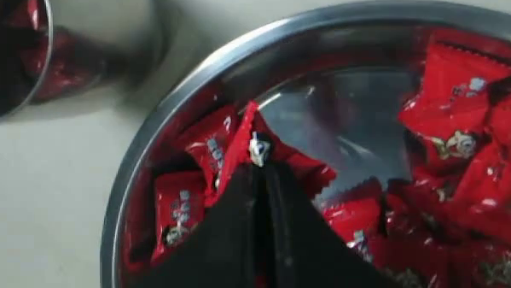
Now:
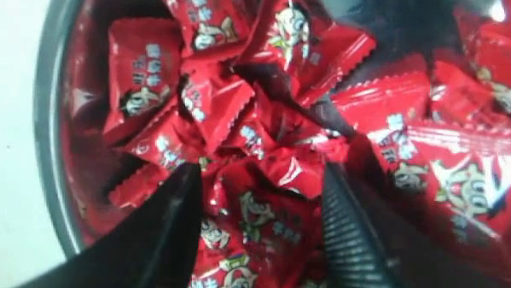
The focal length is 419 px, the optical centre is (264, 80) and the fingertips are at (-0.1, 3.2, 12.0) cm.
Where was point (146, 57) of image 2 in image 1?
[179, 200]
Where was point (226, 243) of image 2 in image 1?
out of view
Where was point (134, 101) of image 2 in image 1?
[172, 234]
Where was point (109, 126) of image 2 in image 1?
[154, 255]
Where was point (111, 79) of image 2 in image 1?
[156, 219]
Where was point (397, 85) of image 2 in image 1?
[357, 208]
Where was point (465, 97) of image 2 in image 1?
[406, 220]
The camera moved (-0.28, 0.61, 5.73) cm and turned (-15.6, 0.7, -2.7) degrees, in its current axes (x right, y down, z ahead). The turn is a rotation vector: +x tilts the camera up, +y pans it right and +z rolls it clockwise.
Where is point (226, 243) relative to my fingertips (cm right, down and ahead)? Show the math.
Same point in image 1: out of view, so can't triangulate
Depth by eye ≈ 14.2 cm
Right of the camera = (x - centre x) * depth / focal length = (226 - 264) * 14.2 / 419 = -1.3 cm
Down from the camera = (y - centre y) * depth / focal length = (243 - 80) * 14.2 / 419 = 5.5 cm
From the fingertips = (right, down, depth) - fingertips = (-1.3, 5.5, 14.2) - (-0.1, 3.2, 12.0) = (-1.2, 2.3, 2.2) cm
Would closing now pinch that exact spot? no
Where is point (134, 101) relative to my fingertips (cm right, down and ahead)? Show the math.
Same point in image 1: (172, 234)
Lens distortion: small
With the camera's turn undone = (172, 234) rotated by (15.6, -0.7, 2.7) degrees = (168, 110)
Parallax in x = 168 - 134 = 34 px
Pixels from centre = 168 - 264 = -96 px
Depth = (focal length * move right - pixels from centre * move ahead) / parallax = (419 * (-0.28) - (-96) * 5.73) / 34 = (-117.32 - (-550.08)) / 34 = 432.76 / 34 = 12.7 cm
Right of the camera = (x - centre x) * depth / focal length = (134 - 264) * 12.7 / 419 = -3.9 cm
Down from the camera = (y - centre y) * depth / focal length = (101 - 80) * 12.7 / 419 = 0.6 cm
From the fingertips = (right, down, depth) - fingertips = (-3.9, 0.6, 12.7) - (-0.1, 3.2, 12.0) = (-3.8, -2.6, 0.7) cm
Would closing now pinch that exact spot? no
